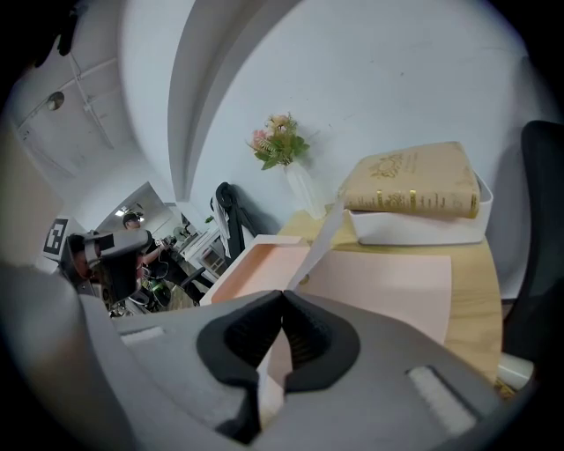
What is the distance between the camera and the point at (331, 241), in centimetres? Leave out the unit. 34.4
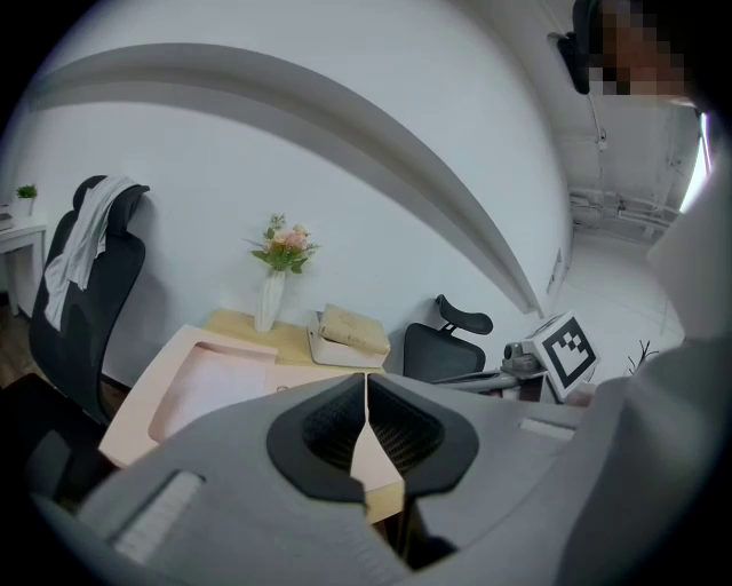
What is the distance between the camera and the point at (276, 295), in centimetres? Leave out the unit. 49.4
